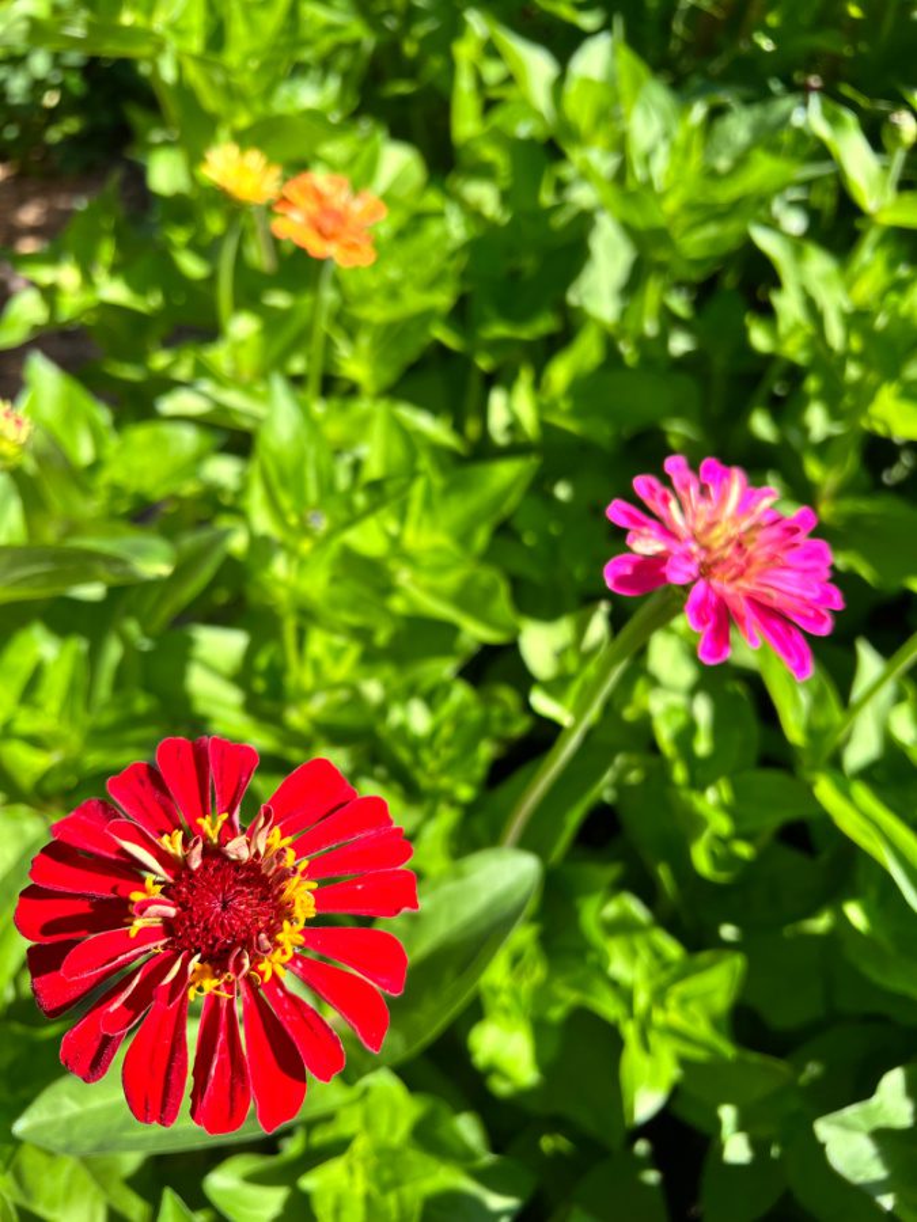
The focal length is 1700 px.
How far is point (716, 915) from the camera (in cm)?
46.7
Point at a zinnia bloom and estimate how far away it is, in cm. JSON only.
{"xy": [216, 930], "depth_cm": 31.4}
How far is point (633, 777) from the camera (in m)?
0.485
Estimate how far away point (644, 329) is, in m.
0.537
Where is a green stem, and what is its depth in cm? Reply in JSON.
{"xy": [592, 704], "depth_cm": 37.3}
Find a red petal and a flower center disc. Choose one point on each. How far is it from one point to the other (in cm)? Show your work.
Red petal: at (271, 1062), depth ≈ 30.8 cm
Flower center disc: at (223, 909), depth ≈ 31.7 cm
Difference across the image ≈ 2.8 cm
Depth difference = 31.7 - 30.8 = 0.9 cm
Straight-line distance = √(difference across the image² + depth difference²) = √(2.8² + 0.9²) = 2.9 cm
